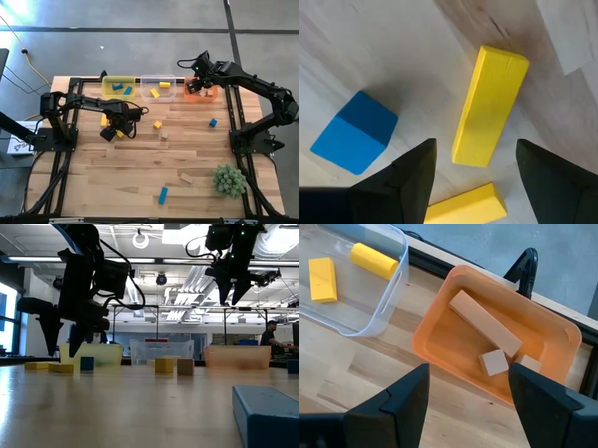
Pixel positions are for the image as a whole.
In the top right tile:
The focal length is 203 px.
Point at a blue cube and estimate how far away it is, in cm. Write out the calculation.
Location: (354, 140)
Opposite edges: (336, 164), (381, 104)
Size in pixels = sqrt((381 - 336)**2 + (164 - 104)**2) = 75 px
True size ~ 4.1 cm
Depth = focal length * true size / size in pixels = 203 * 4.1 / 75 = 11.1 cm
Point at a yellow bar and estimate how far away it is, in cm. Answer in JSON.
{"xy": [489, 104], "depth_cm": 10.8}
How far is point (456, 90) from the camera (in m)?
0.12
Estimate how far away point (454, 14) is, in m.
0.10
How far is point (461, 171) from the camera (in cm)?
15.4
